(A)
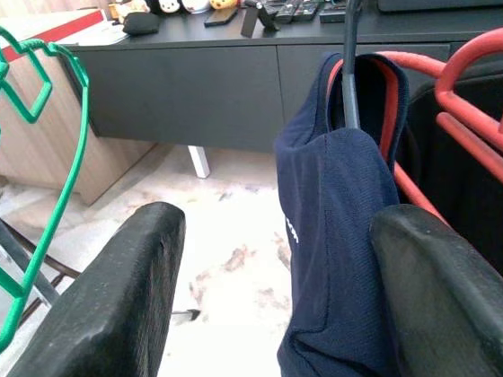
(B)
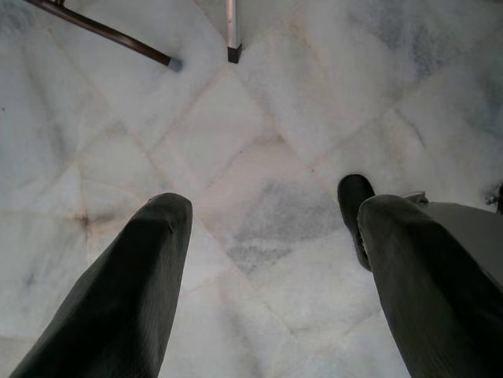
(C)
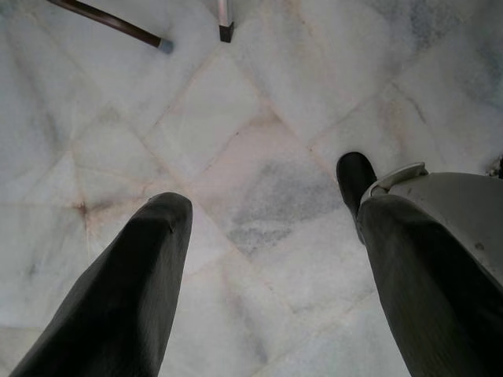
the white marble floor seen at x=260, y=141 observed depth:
64.3 cm
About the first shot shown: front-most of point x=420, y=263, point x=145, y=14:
point x=420, y=263
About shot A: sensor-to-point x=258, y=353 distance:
85.1 cm
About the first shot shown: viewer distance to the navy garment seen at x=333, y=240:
11.3 cm
